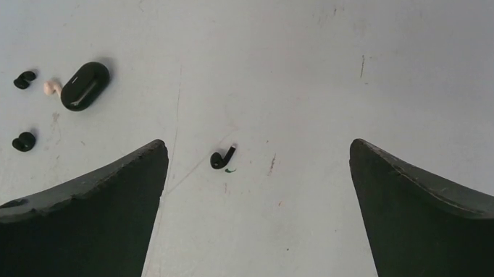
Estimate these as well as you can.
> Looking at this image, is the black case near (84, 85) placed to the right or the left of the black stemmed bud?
left
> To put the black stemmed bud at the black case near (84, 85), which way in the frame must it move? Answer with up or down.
up
